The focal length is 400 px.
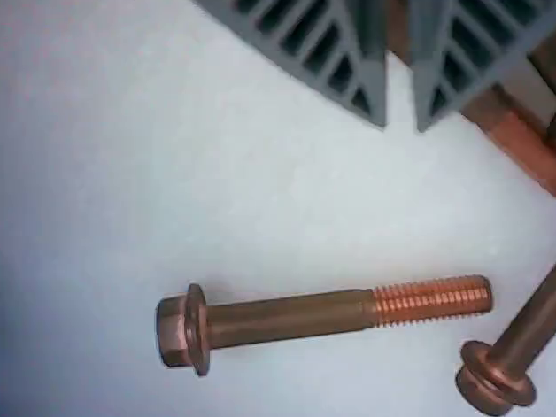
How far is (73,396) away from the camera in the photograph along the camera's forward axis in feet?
0.51

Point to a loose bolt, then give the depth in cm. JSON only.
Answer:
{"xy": [286, 318], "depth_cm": 13.3}

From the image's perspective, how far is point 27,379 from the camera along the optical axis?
15.9 cm

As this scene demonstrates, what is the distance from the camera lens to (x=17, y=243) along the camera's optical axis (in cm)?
16.8

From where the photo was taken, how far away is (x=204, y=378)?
15.4cm

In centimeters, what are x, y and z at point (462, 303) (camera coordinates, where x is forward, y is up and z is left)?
(13.6, -3.2, -6.2)

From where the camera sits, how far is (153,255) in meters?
0.16

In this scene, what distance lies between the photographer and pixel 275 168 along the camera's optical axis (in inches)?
6.46

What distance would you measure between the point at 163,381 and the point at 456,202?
0.443 ft

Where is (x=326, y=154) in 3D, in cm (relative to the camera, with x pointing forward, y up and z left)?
(16.4, 2.2, -2.0)

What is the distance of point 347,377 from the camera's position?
0.16 m

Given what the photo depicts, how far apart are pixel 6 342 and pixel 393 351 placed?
6.18 inches

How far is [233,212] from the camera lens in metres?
0.16

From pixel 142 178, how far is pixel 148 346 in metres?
0.07

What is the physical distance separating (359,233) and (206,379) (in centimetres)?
8.2
